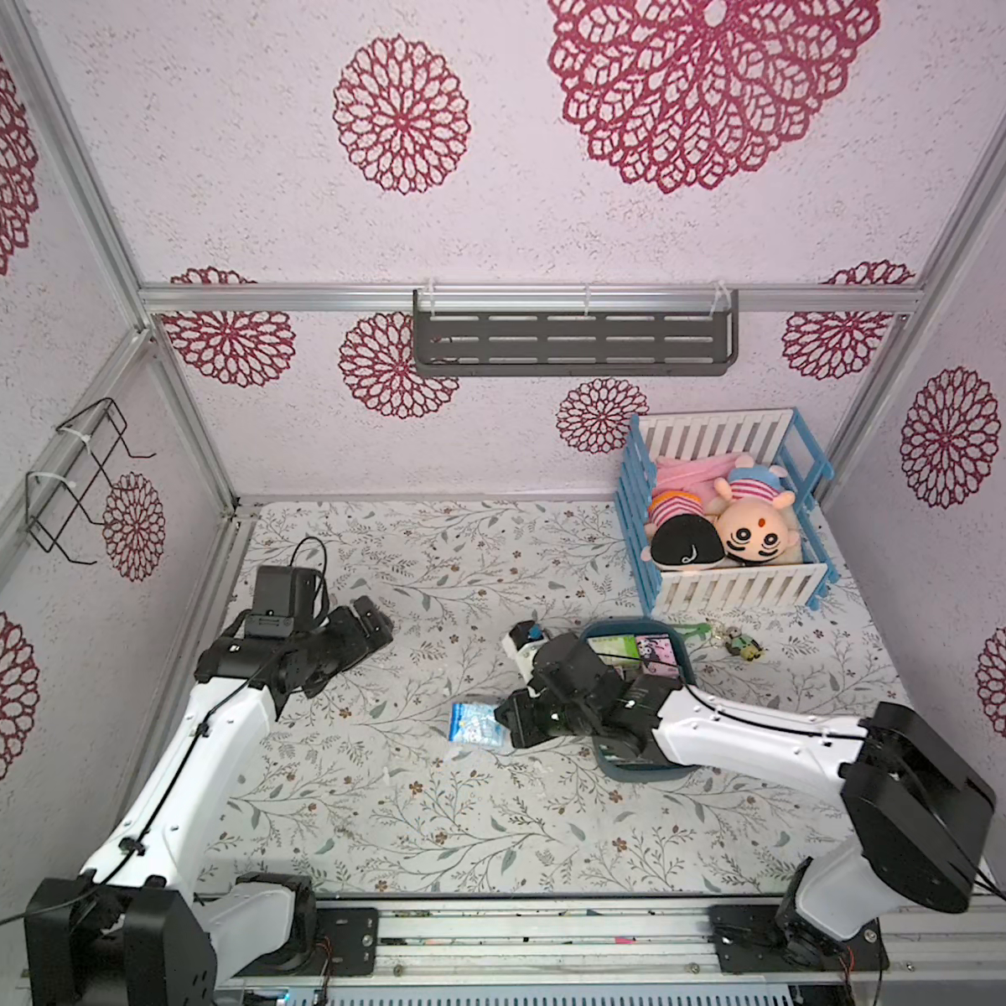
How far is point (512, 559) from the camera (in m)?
1.152
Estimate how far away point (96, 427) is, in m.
0.829
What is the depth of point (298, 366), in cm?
106.1
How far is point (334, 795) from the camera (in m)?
0.872
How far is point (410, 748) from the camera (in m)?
0.919
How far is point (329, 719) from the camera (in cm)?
94.5
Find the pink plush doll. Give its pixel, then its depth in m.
(681, 536), 1.030 m
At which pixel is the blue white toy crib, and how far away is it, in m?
(653, 435), 1.098 m
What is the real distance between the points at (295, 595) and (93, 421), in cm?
43.1
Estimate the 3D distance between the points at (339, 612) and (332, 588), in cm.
38.2
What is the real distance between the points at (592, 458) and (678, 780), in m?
0.624
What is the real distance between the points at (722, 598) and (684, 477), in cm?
23.7
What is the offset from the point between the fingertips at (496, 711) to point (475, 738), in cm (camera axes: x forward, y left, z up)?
-0.6, 2.8, -3.5
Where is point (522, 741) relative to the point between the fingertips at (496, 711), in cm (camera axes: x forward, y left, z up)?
-10.9, -3.0, -0.9
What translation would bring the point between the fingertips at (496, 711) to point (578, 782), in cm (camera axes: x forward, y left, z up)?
3.8, -11.6, -11.0
